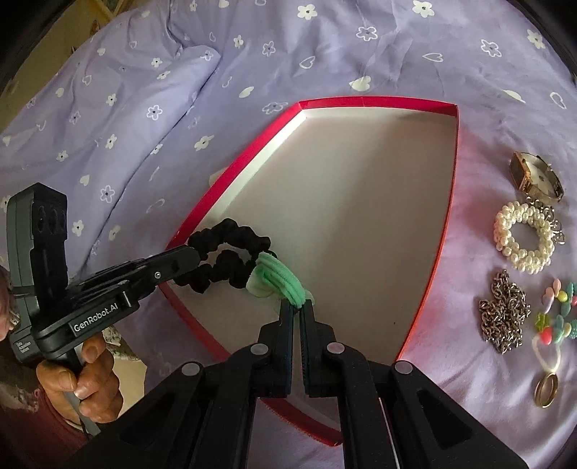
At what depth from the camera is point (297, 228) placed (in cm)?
17.8

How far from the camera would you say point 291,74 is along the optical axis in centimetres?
33.8

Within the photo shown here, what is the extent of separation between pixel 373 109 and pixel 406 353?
0.25m

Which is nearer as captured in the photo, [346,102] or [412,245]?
[412,245]

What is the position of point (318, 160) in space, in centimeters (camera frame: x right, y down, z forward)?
(2.5, -8.9, 21.2)

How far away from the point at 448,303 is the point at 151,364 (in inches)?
9.60

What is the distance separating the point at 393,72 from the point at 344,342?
0.36 m

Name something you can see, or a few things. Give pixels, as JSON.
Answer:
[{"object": "silver chain", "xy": [503, 310]}, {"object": "colourful bead bracelet", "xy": [559, 314]}, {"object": "gold ring", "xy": [546, 390]}, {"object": "gold watch", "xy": [534, 177]}, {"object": "pearl bracelet", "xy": [523, 236]}, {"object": "purple bedsheet", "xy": [325, 47]}]

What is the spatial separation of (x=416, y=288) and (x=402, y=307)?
14 mm

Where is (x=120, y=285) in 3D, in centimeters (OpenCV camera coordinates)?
(-9.8, 2.1, 9.7)

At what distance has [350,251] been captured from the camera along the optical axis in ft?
0.48

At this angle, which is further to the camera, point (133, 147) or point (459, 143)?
point (133, 147)

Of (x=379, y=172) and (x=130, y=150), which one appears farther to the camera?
(x=130, y=150)

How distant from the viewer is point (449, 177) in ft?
0.44

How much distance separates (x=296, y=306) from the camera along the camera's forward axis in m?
0.12

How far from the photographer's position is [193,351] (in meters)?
0.14

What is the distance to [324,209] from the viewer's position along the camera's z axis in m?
0.18

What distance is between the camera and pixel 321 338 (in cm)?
8.8
